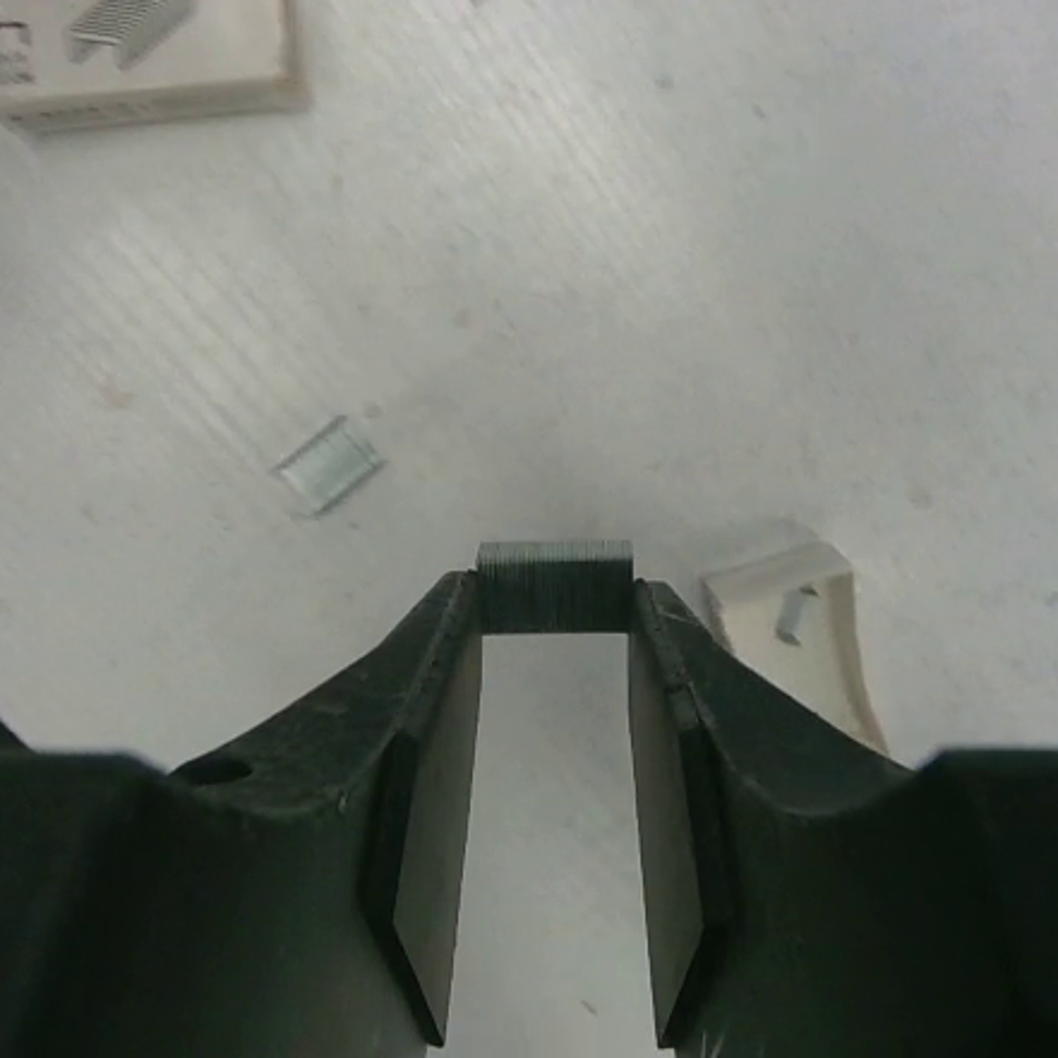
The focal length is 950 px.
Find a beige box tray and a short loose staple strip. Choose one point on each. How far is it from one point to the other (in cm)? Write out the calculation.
Beige box tray: pixel (795, 627), depth: about 21.6 cm
Short loose staple strip: pixel (327, 461), depth: about 19.7 cm
Difference across the image: about 10.9 cm
Depth difference = 21.6 - 19.7 = 1.9 cm
Total distance = sqrt(difference across the image^2 + depth difference^2) = sqrt(10.9^2 + 1.9^2) = 11.1 cm
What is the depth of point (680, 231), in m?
0.194
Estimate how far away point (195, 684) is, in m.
0.206
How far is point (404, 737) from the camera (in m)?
0.083
